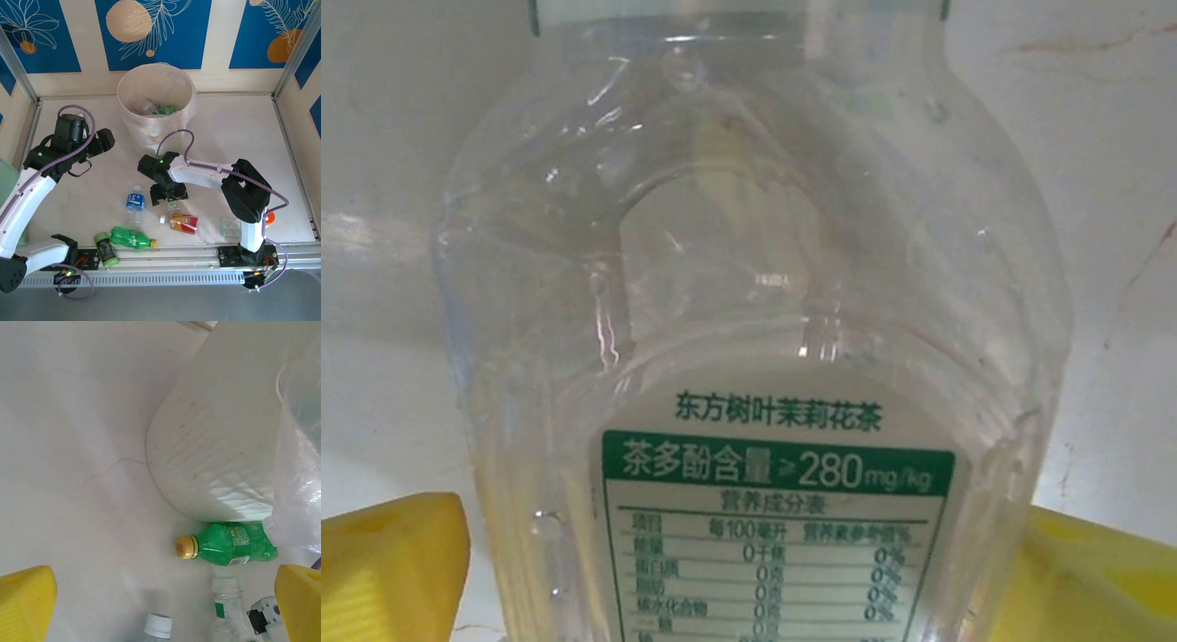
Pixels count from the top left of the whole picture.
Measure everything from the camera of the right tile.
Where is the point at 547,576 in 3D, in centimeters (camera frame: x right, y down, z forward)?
(-2.0, 2.5, 6.2)

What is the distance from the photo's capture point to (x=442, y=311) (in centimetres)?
10.5

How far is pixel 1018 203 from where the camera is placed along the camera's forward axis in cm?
10.4

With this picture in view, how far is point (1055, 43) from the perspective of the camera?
0.304 feet

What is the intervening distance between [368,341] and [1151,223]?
0.133 m

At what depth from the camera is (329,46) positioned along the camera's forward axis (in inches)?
3.26

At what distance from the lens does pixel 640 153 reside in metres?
0.090

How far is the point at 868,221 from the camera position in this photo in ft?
0.325

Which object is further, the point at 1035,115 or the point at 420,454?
the point at 420,454

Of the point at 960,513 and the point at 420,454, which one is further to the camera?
the point at 420,454

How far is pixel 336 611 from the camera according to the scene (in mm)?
62

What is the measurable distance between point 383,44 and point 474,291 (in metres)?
0.037

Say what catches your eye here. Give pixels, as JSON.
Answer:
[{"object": "clear plastic bottle", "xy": [752, 314]}]

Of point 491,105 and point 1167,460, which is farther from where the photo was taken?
point 1167,460

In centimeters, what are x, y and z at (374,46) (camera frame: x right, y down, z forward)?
(-5.1, -3.8, 8.3)

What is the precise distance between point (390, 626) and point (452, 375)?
49 mm

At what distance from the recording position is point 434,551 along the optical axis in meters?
0.082

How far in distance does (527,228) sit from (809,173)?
42mm
